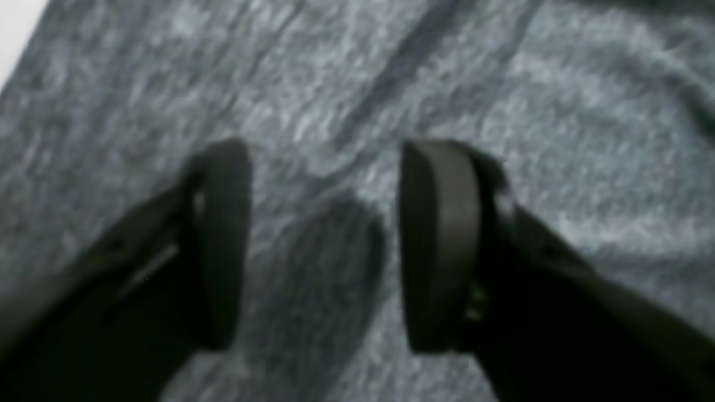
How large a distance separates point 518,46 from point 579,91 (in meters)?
0.036

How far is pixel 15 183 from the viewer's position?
0.098 meters

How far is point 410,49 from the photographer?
14.2cm

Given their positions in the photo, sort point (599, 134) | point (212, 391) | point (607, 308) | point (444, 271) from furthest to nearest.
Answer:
point (599, 134) → point (212, 391) → point (444, 271) → point (607, 308)

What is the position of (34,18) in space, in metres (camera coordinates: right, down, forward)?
(-0.067, -0.038, 0.100)

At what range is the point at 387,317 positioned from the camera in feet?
0.459

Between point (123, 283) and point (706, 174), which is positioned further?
point (706, 174)

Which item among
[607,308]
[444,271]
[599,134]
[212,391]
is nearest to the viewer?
[607,308]

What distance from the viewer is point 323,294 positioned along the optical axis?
0.130m

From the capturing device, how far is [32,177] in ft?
0.327

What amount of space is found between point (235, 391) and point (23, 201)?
0.205ft

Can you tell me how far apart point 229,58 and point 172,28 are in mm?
14

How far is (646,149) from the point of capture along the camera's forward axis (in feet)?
0.658

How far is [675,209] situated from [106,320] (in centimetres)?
21.6

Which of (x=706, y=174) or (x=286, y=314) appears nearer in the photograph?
(x=286, y=314)

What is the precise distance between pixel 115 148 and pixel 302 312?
5.9 centimetres

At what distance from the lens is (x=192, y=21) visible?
116 mm

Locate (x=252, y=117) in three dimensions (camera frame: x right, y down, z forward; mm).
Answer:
(-26, -21, 123)

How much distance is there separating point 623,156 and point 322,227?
0.128 metres

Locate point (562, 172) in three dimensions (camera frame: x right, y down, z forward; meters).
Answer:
(0.070, -0.010, 0.176)

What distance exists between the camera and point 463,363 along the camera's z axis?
0.506ft

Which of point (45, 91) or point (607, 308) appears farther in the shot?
point (45, 91)

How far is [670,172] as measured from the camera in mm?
209
